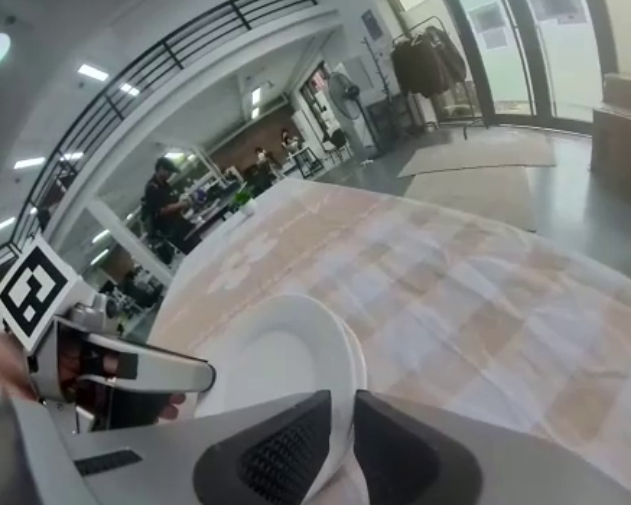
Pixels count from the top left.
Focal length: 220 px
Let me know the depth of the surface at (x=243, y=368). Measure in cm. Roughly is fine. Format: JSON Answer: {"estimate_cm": 15}
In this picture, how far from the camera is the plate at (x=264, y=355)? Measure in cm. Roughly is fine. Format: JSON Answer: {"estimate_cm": 15}
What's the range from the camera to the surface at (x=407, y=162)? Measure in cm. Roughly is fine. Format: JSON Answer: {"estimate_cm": 250}
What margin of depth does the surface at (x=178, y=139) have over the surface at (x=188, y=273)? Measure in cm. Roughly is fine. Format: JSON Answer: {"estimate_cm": 308}
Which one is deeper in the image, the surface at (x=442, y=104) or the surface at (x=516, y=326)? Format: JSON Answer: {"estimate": "surface at (x=442, y=104)"}
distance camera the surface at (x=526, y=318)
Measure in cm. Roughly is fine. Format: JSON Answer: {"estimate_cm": 9}
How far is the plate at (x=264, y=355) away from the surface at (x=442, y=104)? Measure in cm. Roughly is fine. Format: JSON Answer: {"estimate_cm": 410}
